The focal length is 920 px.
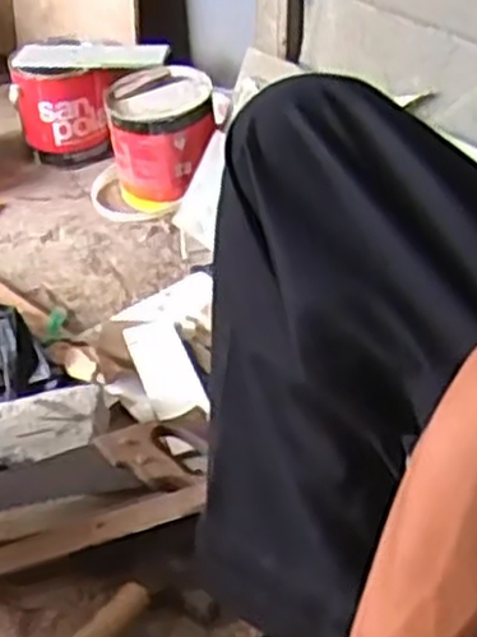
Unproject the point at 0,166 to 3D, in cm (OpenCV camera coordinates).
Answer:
(-37.9, -24.2, 142.9)

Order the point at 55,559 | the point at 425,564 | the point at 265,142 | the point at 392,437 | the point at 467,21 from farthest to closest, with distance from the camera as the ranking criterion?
the point at 467,21 → the point at 55,559 → the point at 392,437 → the point at 265,142 → the point at 425,564

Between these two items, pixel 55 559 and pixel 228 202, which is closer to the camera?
pixel 228 202

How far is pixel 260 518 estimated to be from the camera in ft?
2.110

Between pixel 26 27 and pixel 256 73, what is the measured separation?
633 millimetres

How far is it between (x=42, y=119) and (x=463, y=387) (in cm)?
107.0

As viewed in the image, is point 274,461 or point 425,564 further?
point 274,461

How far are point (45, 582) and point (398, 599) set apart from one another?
490mm

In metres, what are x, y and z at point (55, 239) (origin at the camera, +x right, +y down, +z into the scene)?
(-0.257, -0.111, 1.272)

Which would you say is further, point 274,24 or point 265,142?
point 274,24

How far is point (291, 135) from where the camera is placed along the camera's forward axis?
1.700 feet

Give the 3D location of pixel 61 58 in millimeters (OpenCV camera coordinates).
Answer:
(-269, -398, 1365)

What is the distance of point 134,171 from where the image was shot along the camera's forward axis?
4.181 ft

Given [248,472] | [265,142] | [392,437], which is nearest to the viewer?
[265,142]

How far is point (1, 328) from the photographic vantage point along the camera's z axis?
1.002 metres

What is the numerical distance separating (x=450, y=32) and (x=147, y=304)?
0.485 metres

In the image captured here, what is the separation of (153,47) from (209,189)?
0.311 meters

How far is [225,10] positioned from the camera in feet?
4.832

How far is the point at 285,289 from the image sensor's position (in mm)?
533

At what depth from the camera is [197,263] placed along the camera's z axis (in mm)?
1226

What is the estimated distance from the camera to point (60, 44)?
54.95 inches

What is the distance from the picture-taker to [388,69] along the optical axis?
43.80 inches

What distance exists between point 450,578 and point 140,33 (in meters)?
1.207
